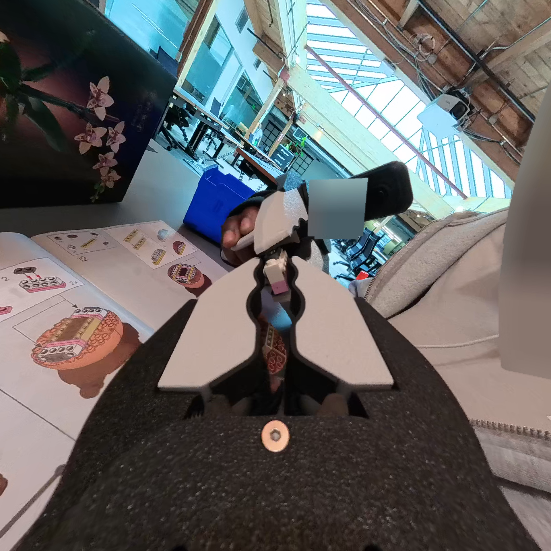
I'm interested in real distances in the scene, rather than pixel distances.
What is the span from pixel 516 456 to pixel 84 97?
430 mm

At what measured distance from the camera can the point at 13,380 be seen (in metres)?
0.138

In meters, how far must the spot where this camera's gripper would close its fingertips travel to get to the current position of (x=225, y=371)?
0.087

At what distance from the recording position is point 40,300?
17.5cm

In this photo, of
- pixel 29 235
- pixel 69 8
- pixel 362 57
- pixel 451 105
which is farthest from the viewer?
pixel 362 57

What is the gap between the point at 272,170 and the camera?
2.192 m

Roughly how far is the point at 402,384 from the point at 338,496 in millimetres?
33

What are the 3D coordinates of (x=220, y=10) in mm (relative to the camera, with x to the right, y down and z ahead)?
(-1018, -4890, 4260)

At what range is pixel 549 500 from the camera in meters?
0.128

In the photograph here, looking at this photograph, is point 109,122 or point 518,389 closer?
point 518,389

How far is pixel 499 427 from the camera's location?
0.156m

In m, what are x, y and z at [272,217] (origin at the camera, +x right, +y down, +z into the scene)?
(-0.002, -0.034, 0.135)

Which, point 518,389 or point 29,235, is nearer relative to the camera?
point 518,389

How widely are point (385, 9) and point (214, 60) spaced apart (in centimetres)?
339.5

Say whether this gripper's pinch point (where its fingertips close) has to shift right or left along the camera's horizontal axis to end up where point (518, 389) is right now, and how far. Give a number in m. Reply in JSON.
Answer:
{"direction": "right", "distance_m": 0.177}

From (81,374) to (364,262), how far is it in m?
3.890

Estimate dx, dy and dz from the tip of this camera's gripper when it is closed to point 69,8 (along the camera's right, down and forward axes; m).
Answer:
(-0.149, -0.184, 0.022)

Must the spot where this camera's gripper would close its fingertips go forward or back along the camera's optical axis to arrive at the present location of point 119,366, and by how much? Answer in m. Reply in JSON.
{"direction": "forward", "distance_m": 0.032}

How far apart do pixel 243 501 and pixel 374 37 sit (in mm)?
4890

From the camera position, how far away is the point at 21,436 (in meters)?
0.124

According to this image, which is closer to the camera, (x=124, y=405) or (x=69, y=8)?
(x=124, y=405)

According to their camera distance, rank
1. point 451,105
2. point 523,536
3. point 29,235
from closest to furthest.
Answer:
1. point 523,536
2. point 29,235
3. point 451,105

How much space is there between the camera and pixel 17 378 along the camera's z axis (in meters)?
0.139

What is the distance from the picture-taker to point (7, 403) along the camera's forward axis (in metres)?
0.130

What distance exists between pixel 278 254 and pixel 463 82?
188.81 inches

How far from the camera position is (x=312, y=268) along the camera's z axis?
11.4cm

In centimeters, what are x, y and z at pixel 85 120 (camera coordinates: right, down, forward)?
(-18.7, -15.3, 22.8)
